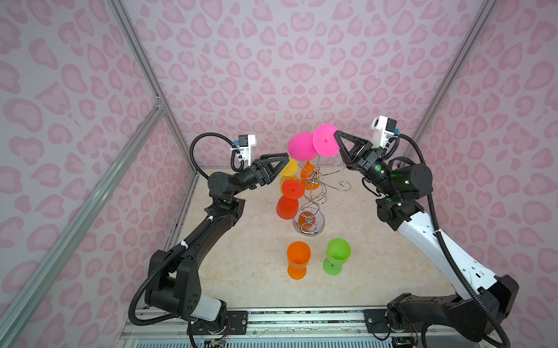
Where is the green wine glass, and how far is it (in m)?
(338, 250), 0.798 m
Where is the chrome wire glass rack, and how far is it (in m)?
(309, 221), 0.986 m
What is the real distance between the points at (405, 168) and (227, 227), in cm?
45.9
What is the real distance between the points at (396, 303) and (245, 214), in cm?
68.6
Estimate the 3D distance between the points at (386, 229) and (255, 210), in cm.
60.6
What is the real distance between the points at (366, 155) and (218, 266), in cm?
71.1
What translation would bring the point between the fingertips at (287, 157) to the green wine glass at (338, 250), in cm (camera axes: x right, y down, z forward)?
18.8, 32.3, 17.6
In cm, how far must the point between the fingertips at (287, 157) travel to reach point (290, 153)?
3.6
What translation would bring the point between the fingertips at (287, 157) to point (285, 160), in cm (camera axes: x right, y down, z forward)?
-0.5, 1.3, -3.6
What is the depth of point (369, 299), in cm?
79.9
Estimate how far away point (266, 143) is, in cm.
114.9
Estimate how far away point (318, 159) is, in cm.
80.6
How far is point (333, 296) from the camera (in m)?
0.81
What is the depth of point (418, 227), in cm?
48.0
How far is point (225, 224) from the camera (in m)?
0.58
